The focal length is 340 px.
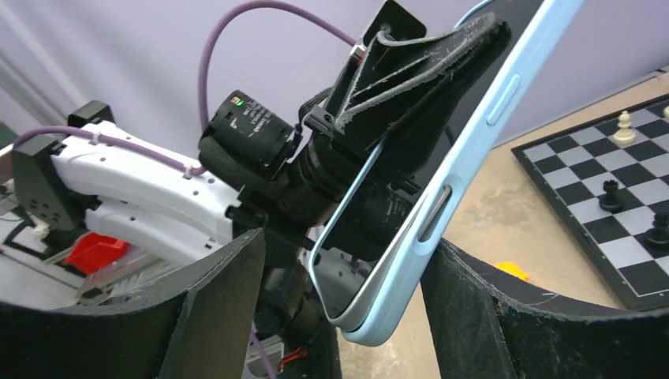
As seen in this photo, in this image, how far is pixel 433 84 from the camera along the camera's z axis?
0.464 ft

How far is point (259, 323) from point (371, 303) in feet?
1.139

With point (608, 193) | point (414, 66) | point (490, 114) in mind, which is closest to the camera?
point (490, 114)

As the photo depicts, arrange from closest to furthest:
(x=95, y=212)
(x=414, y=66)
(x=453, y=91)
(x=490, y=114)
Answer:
1. (x=490, y=114)
2. (x=453, y=91)
3. (x=414, y=66)
4. (x=95, y=212)

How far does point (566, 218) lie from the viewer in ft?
1.448

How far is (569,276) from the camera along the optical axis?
0.404 meters

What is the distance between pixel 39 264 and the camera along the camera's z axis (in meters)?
2.406

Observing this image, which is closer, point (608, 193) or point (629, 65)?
point (608, 193)

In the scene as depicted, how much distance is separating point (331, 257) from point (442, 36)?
113 mm

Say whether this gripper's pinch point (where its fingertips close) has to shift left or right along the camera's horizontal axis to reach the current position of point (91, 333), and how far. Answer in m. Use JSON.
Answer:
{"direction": "left", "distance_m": 0.033}

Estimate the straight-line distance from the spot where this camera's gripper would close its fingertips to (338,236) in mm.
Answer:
21

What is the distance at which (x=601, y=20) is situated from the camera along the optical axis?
22.84 inches

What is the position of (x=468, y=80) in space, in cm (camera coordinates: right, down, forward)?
(5.1, -4.5, 13.6)

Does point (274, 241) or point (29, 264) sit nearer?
point (274, 241)

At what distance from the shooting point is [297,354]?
474 mm

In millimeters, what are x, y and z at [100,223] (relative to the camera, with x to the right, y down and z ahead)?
(-260, 32, 367)

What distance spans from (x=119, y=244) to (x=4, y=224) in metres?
1.746

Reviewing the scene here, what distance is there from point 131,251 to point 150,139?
1.954 ft

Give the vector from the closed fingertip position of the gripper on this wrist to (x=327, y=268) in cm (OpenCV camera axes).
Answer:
(-0.4, 0.8, 1.1)

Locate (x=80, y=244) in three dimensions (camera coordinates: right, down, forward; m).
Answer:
(-0.842, 0.162, 1.093)

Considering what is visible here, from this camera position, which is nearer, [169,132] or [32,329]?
[32,329]

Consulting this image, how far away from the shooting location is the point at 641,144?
469mm

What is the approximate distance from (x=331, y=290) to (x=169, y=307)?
3.23 inches

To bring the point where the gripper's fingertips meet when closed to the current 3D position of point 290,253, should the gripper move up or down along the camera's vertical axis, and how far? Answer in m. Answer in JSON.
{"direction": "down", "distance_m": 0.025}

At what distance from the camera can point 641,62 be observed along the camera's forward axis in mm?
628

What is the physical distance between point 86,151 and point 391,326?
1.083 ft

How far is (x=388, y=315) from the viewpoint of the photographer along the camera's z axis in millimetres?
108
